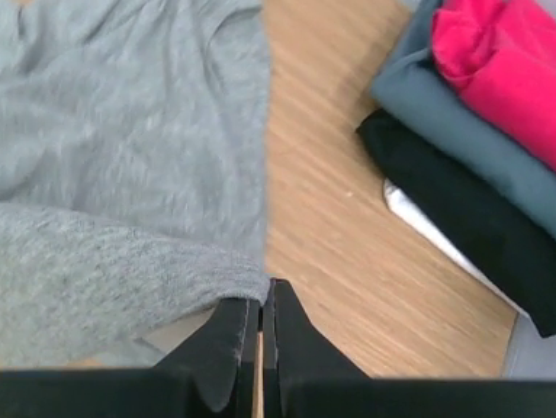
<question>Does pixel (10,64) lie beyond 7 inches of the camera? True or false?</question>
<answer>True.</answer>
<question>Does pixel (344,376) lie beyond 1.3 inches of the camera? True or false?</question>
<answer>True.</answer>
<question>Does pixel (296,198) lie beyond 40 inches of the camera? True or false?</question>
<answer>False.</answer>
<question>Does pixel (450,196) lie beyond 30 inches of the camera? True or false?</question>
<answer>False.</answer>
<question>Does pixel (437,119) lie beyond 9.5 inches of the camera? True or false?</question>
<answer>True.</answer>
